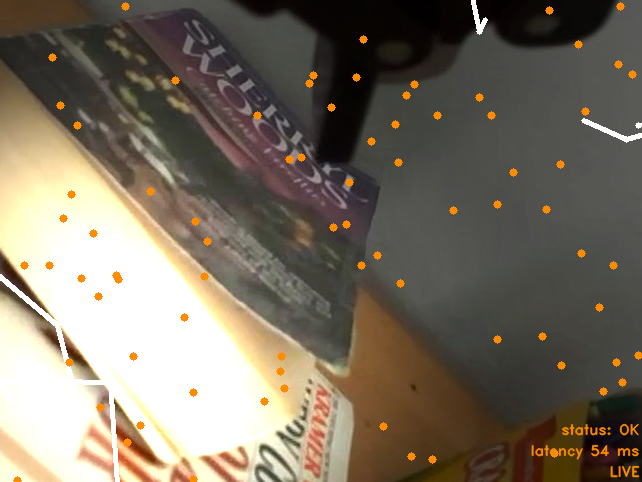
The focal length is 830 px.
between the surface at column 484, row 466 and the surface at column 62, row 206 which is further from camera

The surface at column 484, row 466

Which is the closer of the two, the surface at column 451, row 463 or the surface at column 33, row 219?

The surface at column 33, row 219

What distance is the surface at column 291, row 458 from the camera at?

23.7 cm

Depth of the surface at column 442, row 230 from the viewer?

40.2 cm

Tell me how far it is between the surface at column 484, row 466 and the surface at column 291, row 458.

6.0 cm

